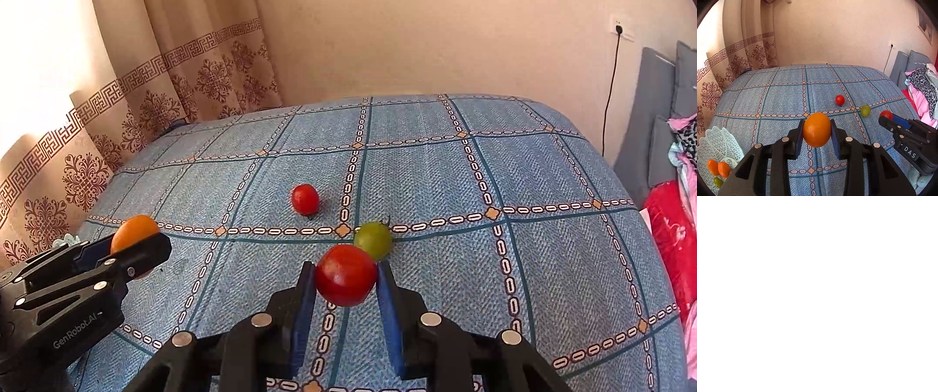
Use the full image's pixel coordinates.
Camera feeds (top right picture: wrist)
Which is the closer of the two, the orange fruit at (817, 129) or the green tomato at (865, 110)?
Of the orange fruit at (817, 129) and the green tomato at (865, 110), nearest the camera position is the orange fruit.
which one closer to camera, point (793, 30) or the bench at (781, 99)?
In the comparison between point (793, 30) and the bench at (781, 99), the closer to the camera is the bench at (781, 99).
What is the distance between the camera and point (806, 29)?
Along the camera's viewing axis, point (806, 29) is 73.7 centimeters out.
